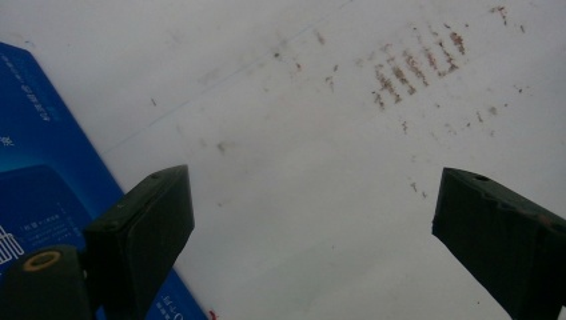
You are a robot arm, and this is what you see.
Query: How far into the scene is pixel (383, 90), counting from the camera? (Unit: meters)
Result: 0.204 m
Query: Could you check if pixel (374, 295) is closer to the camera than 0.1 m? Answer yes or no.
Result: no
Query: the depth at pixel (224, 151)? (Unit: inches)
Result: 8.3 in
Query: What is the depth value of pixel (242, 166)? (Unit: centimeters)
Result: 21.3 cm
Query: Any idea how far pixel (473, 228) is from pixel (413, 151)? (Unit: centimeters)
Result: 14.0 cm
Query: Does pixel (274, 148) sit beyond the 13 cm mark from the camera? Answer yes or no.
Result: yes
